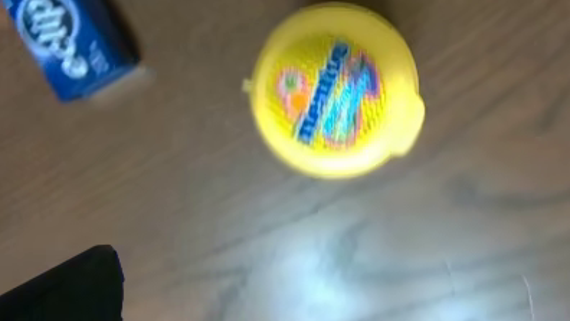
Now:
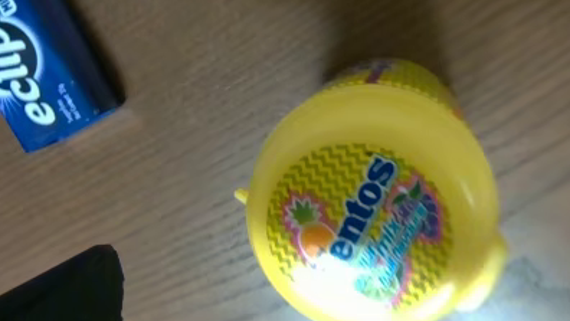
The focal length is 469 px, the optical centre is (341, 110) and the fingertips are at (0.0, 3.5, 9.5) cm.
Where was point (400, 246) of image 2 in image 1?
[353, 102]
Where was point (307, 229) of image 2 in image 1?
[292, 97]
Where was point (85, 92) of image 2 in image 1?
[111, 50]
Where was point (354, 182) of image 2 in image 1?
[323, 58]
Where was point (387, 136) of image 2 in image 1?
[343, 26]
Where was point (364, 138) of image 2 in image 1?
[328, 29]
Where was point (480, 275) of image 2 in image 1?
[407, 121]
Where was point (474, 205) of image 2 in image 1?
[400, 70]
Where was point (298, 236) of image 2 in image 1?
[287, 103]
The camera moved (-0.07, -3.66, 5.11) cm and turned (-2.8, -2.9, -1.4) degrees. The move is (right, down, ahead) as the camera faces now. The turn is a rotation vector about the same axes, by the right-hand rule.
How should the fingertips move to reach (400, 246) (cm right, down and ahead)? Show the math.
Same point in image 1: (353, 102)
Lens distortion: small
Corrected for the turn = (353, 102) rotated by (2.8, 2.9, 1.4) degrees = (377, 80)
Parallax in y = 80 − 246 = -166 px
Pixels from centre = 80 − 110 = -30 px
Depth = (focal length × move down − pixels from centre × move ahead) / parallax = (469 × (-3.66) − (-30) × 5.11) / (-166) = (-1716.54 − (-153.3)) / (-166) = -1563.24 / (-166) = 9.4 cm
Right of the camera = (x − centre x) × depth / focal length = (400 − 341) × 9.4 / 469 = 1.2 cm
Down from the camera = (y − centre y) × depth / focal length = (246 − 110) × 9.4 / 469 = 2.7 cm
Offset = (right, down, depth) − fingertips = (1.2, 2.7, 9.4) − (0.0, 3.5, 9.5) = (1.2, -0.8, -0.1) cm
Between the fingers? yes
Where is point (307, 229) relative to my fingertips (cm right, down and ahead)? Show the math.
Same point in image 1: (292, 97)
Lens distortion: small
Corrected for the turn = (292, 97) rotated by (2.8, 2.9, 1.4) degrees = (316, 73)
Parallax in y = 73 − 229 = -156 px
Pixels from centre = 73 − 110 = -37 px
Depth = (focal length × move down − pixels from centre × move ahead) / parallax = (469 × (-3.66) − (-37) × 5.11) / (-156) = (-1716.54 − (-189.07)) / (-156) = -1527.47 / (-156) = 9.8 cm
Right of the camera = (x − centre x) × depth / focal length = (307 − 341) × 9.8 / 469 = -0.7 cm
Down from the camera = (y − centre y) × depth / focal length = (229 − 110) × 9.8 / 469 = 2.5 cm
Offset = (right, down, depth) − fingertips = (-0.7, 2.5, 9.8) − (0.0, 3.5, 9.5) = (-0.7, -1.0, 0.3) cm
Between the fingers? maybe
